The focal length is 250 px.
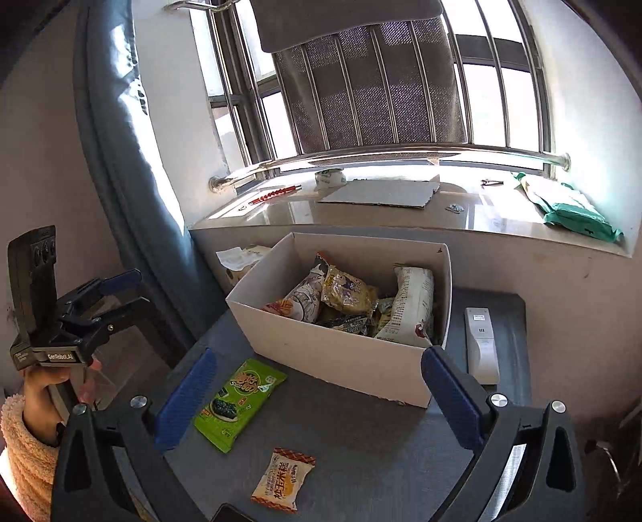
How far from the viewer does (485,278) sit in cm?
37.8

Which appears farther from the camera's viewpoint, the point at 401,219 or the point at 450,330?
the point at 401,219

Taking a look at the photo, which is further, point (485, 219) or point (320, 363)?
point (485, 219)

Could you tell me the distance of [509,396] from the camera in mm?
220

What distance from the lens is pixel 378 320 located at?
34.3 cm

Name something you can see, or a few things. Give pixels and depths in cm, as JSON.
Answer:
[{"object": "rice cake packet", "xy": [283, 480], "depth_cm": 19.9}, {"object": "seaweed packet", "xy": [238, 403], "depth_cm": 30.2}, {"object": "pale printed bag", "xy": [413, 305], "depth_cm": 26.5}, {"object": "white remote control", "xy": [481, 345], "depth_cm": 27.7}]

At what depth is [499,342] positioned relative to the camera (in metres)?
0.292

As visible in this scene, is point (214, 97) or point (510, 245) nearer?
point (510, 245)

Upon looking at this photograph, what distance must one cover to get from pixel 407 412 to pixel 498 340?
0.187m

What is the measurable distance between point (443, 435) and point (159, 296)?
2.708 ft

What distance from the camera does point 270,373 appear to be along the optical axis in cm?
34.0

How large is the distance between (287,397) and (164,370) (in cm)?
93.7

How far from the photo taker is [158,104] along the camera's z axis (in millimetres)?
508

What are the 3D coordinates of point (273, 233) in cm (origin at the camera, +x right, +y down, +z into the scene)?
(-9.7, -10.0, 55.2)

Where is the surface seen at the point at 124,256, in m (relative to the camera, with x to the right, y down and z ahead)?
(-0.640, -0.070, 0.642)

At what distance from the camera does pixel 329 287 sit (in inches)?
14.16

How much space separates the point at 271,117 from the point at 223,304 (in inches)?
30.62

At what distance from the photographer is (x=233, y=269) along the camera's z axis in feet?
1.554
